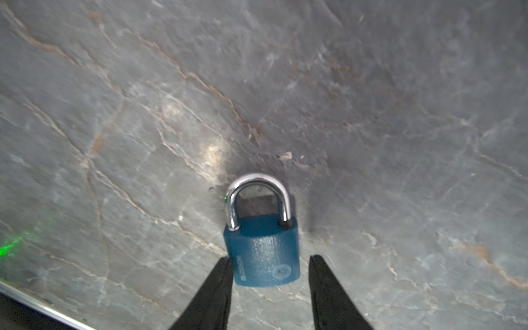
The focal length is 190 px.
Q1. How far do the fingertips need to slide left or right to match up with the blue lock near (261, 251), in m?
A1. left: 0.002 m

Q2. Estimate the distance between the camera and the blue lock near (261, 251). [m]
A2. 0.091 m

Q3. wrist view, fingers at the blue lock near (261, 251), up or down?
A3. up

